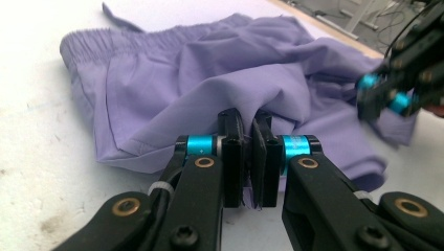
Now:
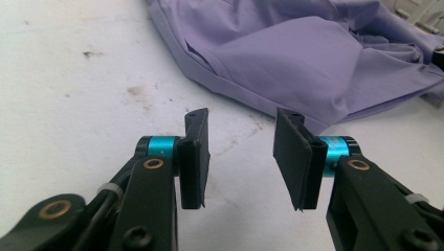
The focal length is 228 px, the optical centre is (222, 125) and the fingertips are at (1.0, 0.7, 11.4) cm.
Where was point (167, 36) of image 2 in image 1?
[93, 130]
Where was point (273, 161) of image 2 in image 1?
out of view
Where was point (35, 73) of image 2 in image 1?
out of view
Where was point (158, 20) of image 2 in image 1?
[83, 109]
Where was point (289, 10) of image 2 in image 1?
[236, 65]
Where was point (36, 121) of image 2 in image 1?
out of view
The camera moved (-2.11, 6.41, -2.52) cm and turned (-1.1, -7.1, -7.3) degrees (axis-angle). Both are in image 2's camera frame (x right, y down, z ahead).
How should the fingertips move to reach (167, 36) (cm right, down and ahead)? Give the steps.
Same point in image 1: (93, 130)
Lens distortion: small
Without the rotation = (93, 130) rotated by (1.1, 7.1, 7.3) degrees = (129, 112)
Shift in y = 112 - 36 = 76 px
Pixels from centre = 112 - 125 = -13 px
Depth = (focal length * move down - pixels from centre * move ahead) / shift = (228 * 6.41 - (-13) * (-2.52)) / 76 = (1461.48 - 32.76) / 76 = 1428.72 / 76 = 18.8 cm
Right of the camera = (x - centre x) * depth / focal length = (167 - 222) * 18.8 / 228 = -4.5 cm
Down from the camera = (y - centre y) * depth / focal length = (36 - 125) * 18.8 / 228 = -7.3 cm
Offset = (right, down, depth) - fingertips = (-4.5, -7.3, 18.8) - (1.0, 0.7, 11.4) = (-5.5, -8.0, 7.4) cm
Would the fingertips close on that exact spot? no
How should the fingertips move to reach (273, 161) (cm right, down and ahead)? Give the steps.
Same point in image 1: out of view, so can't triangulate
Depth by eye: about 14.8 cm
Right of the camera = (x - centre x) * depth / focal length = (273 - 222) * 14.8 / 228 = 3.3 cm
Down from the camera = (y - centre y) * depth / focal length = (161 - 125) * 14.8 / 228 = 2.3 cm
Offset = (right, down, depth) - fingertips = (3.3, 2.3, 14.8) - (1.0, 0.7, 11.4) = (2.3, 1.6, 3.4) cm
Would the fingertips close on that exact spot? no
